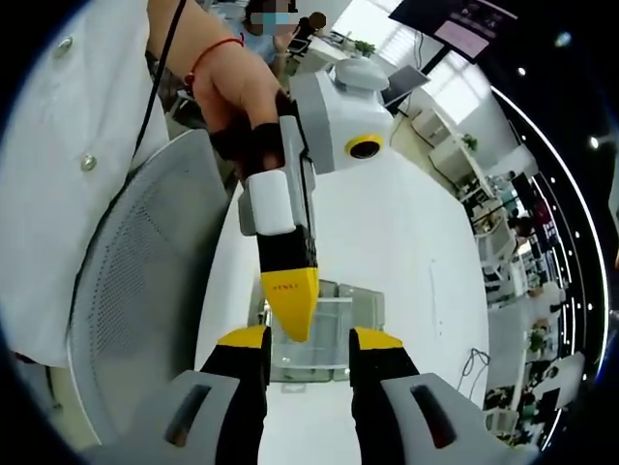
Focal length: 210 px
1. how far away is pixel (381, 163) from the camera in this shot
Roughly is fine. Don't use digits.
sixty-five centimetres
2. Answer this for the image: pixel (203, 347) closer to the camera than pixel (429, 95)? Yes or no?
yes
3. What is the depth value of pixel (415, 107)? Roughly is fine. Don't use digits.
three hundred sixty-five centimetres
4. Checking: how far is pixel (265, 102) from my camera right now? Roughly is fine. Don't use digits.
ten centimetres
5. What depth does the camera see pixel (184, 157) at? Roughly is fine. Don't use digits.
twenty centimetres
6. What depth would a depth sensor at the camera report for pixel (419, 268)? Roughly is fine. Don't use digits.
fifty-one centimetres
